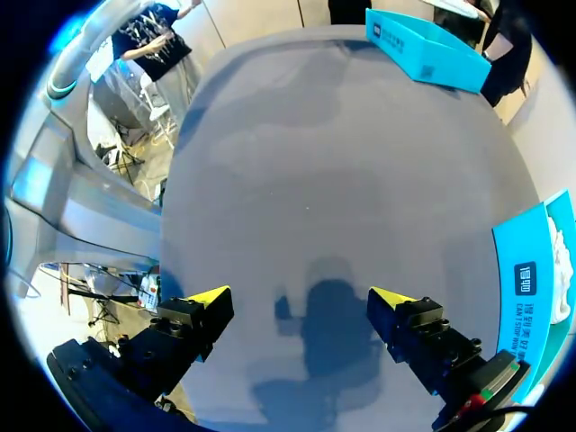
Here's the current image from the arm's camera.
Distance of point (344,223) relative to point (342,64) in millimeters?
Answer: About 452 millimeters
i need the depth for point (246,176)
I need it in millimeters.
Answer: About 313 millimeters
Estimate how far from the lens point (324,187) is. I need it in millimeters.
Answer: About 285 millimeters
